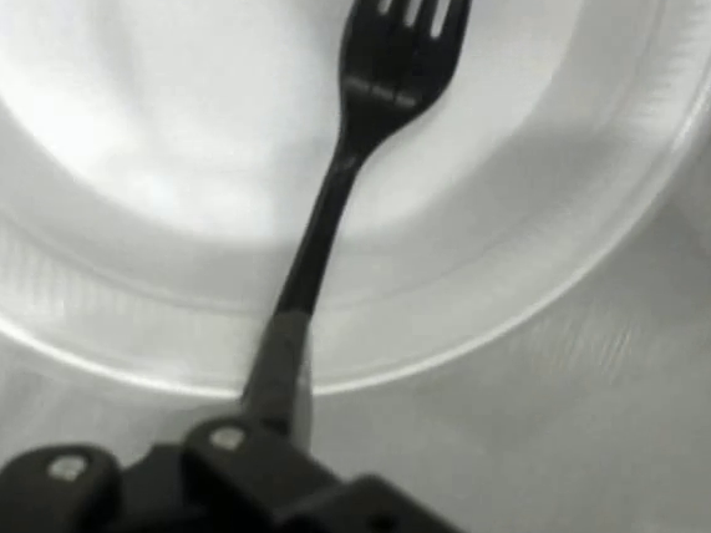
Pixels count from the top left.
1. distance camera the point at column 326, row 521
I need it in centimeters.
9.3 cm
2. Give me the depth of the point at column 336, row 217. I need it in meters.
0.227 m
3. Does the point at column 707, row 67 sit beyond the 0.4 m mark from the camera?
No
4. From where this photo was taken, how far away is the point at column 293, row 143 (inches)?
9.0 in
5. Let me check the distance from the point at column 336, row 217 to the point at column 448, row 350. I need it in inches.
1.8 in
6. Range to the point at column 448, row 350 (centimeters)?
23.8 cm
